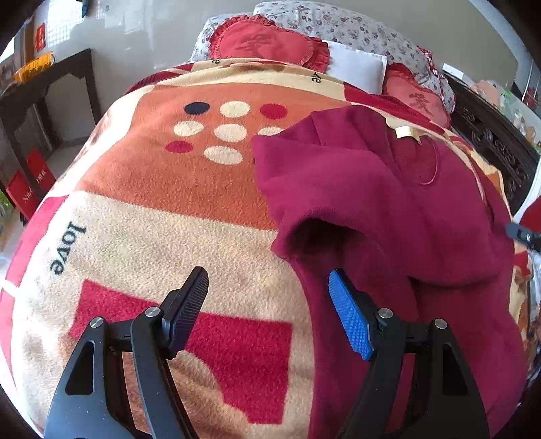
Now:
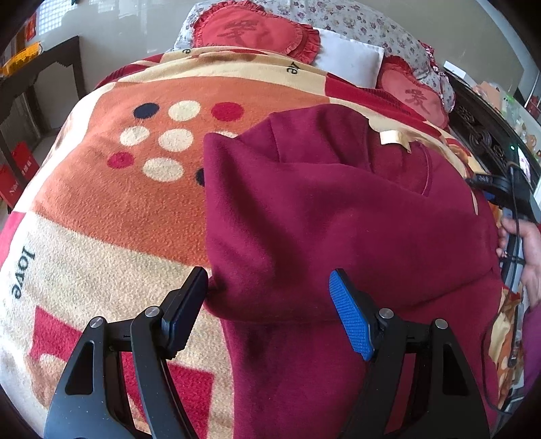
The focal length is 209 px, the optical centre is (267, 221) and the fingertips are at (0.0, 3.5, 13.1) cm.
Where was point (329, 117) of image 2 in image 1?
[358, 115]
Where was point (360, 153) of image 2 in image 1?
[384, 144]
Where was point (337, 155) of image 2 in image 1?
[367, 144]
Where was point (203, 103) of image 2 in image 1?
[252, 104]
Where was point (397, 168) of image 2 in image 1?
[412, 157]
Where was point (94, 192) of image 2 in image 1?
[158, 171]
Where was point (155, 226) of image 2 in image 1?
[225, 198]
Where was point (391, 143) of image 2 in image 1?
[405, 136]
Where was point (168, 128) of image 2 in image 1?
[222, 123]
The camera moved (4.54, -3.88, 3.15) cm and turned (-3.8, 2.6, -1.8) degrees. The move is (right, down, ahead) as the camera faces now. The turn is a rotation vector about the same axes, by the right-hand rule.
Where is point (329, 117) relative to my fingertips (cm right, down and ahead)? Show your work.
In image 1: (358, 115)
Lens distortion: too large to triangulate
Depth ≈ 17.9 cm
Right of the camera ≈ 6.0 cm
Down from the camera ≈ -10.1 cm
Offset = (right, down, depth) − fingertips = (6.0, -10.1, 17.9) − (0.0, 3.5, 13.1) = (6.0, -13.6, 4.8) cm
Between the fingers? no
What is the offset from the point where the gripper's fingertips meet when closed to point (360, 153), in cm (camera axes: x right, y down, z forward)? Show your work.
In image 1: (384, 144)
Lens distortion: too large to triangulate
Depth ≈ 19.1 cm
Right of the camera ≈ 9.5 cm
Down from the camera ≈ -6.9 cm
Offset = (right, down, depth) − fingertips = (9.5, -6.9, 19.1) − (0.0, 3.5, 13.1) = (9.5, -10.4, 6.0) cm
Between the fingers? no
